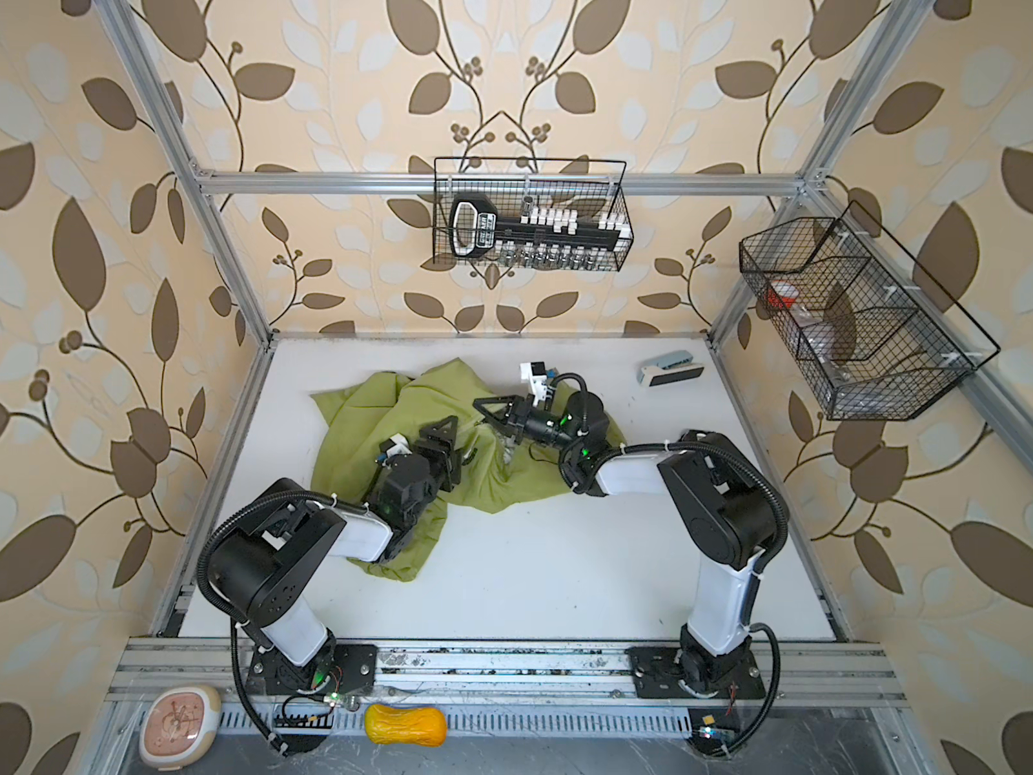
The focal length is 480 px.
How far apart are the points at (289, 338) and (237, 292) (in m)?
0.167
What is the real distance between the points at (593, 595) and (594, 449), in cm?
27.6
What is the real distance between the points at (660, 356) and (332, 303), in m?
0.828
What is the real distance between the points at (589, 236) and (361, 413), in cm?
57.1
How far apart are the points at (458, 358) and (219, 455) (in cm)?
57.8
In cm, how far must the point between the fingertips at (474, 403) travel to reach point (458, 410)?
3.7
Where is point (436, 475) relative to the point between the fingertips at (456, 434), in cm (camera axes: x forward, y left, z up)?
-10.6, 3.4, -5.8
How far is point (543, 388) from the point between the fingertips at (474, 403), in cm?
12.7
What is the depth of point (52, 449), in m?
0.644
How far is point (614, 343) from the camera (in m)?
1.225
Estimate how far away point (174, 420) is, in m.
0.912
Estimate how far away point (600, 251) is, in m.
0.876
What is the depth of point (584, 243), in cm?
85.9
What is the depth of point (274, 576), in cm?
46.1
